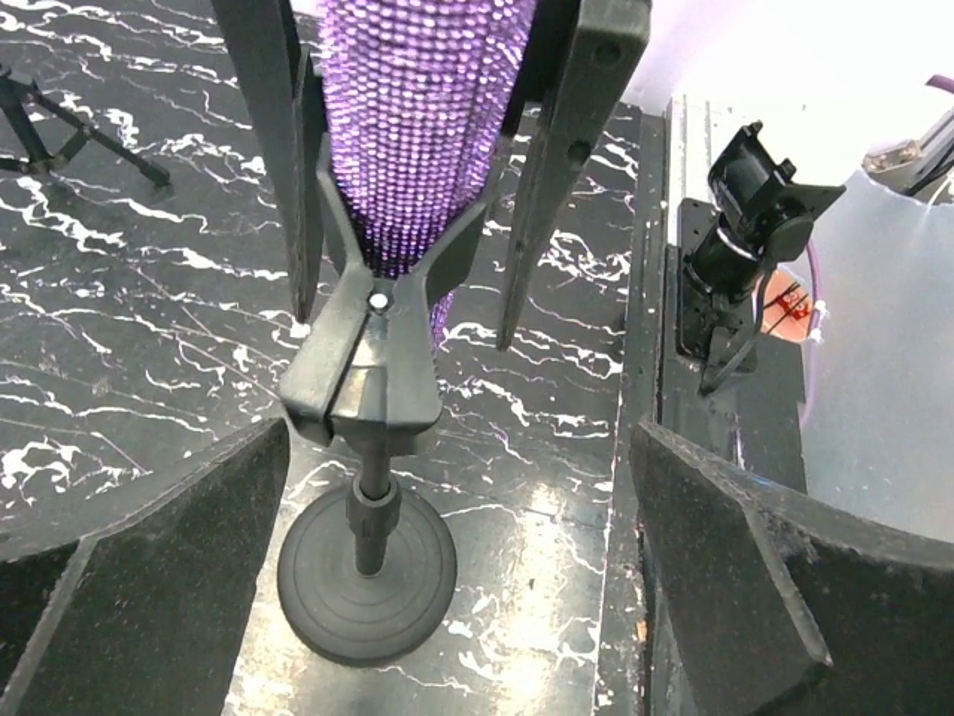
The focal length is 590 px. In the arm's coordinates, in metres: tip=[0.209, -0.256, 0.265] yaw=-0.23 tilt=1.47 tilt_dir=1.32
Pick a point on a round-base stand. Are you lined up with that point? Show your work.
Round-base stand: pixel (352, 618)
Spot straight below the gripper: (400, 612)
Gap right in the image ≈ -0.028 m
Gap up in the image ≈ -0.004 m
Image right, in the arm's axes = (cos(yaw), sin(yaw)) = (cos(-0.23), sin(-0.23)) = (0.974, -0.228)
Image up, in the arm's axes = (-sin(yaw), cos(yaw)) = (0.228, 0.974)
Move = gap right × image right + gap up × image up = -0.028 × (0.974, -0.228) + (-0.004) × (0.228, 0.974) = (-0.028, 0.002) m
New position = tip + move = (0.209, -0.256) + (-0.028, 0.002) = (0.181, -0.254) m
Distance to move = √((-0.028)² + 0.002²) = 0.028 m
Lined up (within 0.02 m)? 0.028 ≥ 0.02, so no
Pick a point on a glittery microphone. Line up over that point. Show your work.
Glittery microphone: pixel (419, 73)
Spot straight below the gripper: (400, 612)
Gap right in the image ≈ -0.019 m (measured in the arm's xy plane; from this camera angle, the point appears right of the landing spot)
Gap up in the image ≈ 0.034 m
Image right, in the arm's axes = (cos(yaw), sin(yaw)) = (cos(-0.23), sin(-0.23)) = (0.974, -0.228)
Image up, in the arm's axes = (-sin(yaw), cos(yaw)) = (0.228, 0.974)
Move = gap right × image right + gap up × image up = -0.019 × (0.974, -0.228) + 0.034 × (0.228, 0.974) = (-0.011, 0.037) m
New position = tip + move = (0.209, -0.256) + (-0.011, 0.037) = (0.198, -0.219) m
Distance to move = √((-0.011)² + 0.037²) = 0.039 m
Lined up already (within 0.02 m)? 0.039 ≥ 0.02, so no
